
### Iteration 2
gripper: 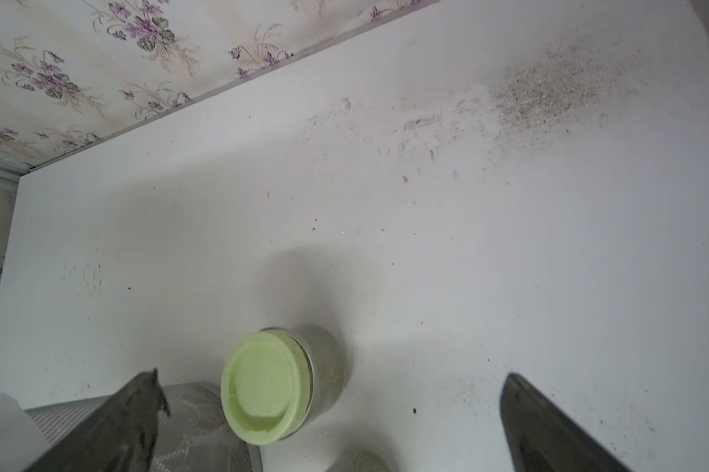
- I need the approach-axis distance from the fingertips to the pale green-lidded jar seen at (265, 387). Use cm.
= 12.5

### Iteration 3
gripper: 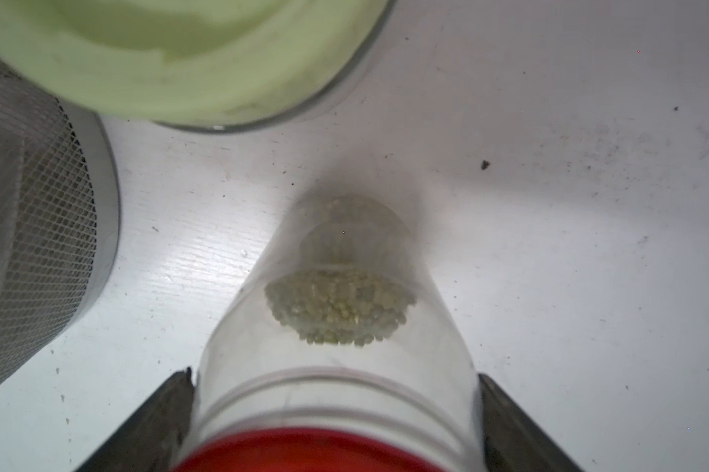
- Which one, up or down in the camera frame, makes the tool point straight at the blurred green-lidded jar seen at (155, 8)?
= up

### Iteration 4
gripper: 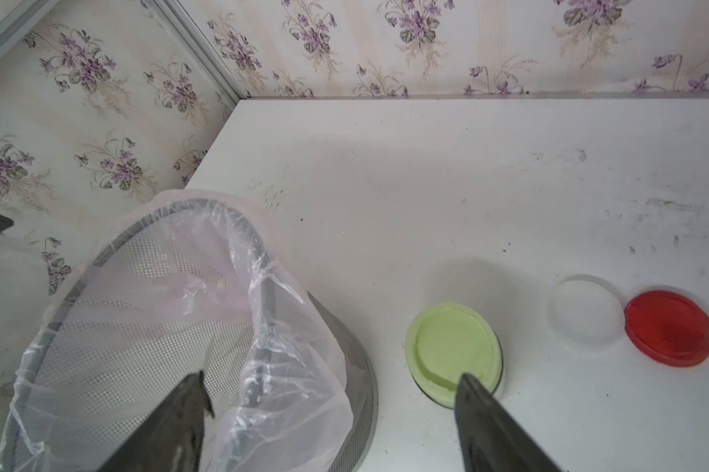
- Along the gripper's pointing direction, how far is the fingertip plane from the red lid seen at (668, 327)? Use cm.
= 17.4

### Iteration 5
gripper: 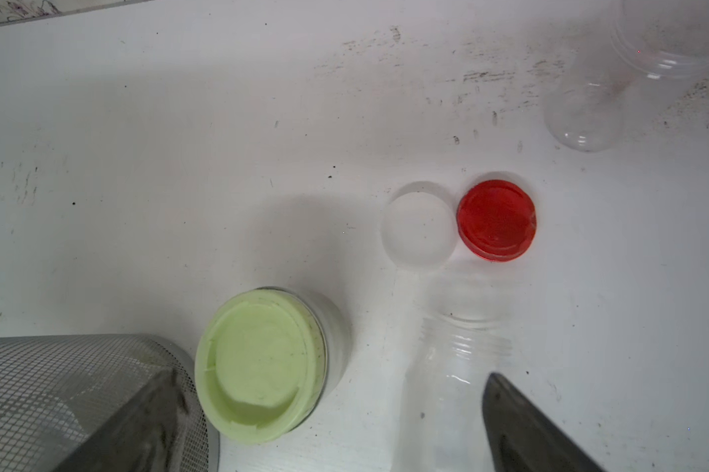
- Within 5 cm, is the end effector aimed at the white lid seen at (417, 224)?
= no
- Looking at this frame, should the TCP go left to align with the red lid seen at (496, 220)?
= no

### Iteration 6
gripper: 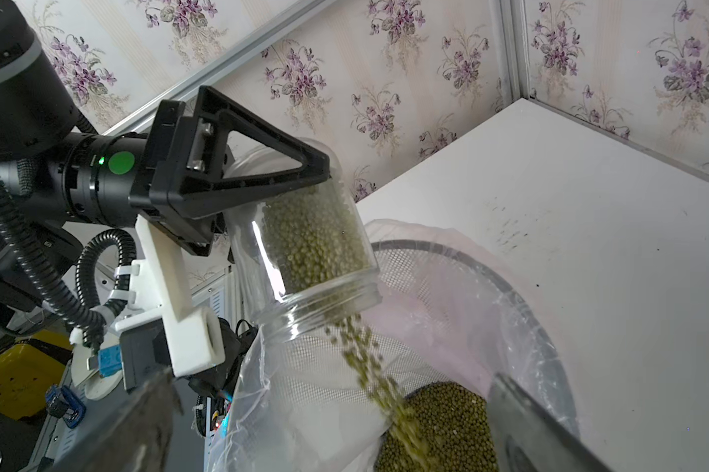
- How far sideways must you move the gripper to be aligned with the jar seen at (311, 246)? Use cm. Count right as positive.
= -1.0

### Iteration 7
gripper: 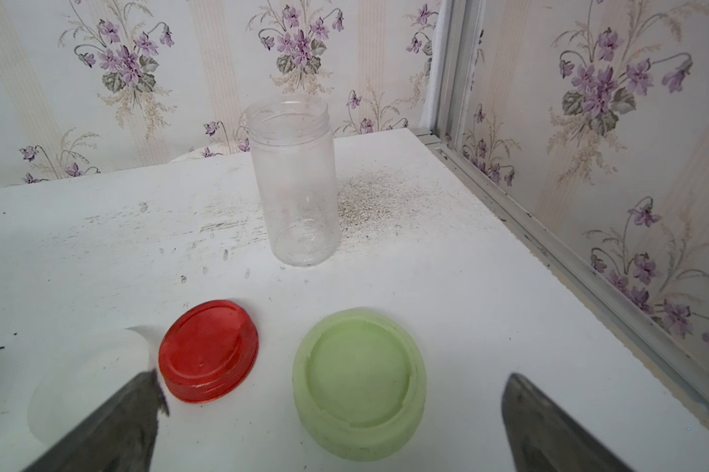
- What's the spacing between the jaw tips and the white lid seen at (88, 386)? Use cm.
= 20.1
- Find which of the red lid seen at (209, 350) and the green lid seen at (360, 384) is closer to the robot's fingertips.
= green lid
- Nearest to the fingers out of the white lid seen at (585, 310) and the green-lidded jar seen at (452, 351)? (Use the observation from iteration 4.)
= green-lidded jar
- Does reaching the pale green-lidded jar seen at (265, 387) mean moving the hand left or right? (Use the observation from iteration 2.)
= left
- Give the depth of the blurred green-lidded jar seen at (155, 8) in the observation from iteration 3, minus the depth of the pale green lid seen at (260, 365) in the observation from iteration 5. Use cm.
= -15.1
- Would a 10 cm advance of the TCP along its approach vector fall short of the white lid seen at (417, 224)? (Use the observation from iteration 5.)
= yes
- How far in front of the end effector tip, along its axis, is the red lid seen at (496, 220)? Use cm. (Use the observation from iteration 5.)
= 18.3
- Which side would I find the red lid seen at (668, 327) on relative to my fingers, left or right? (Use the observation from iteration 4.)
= right
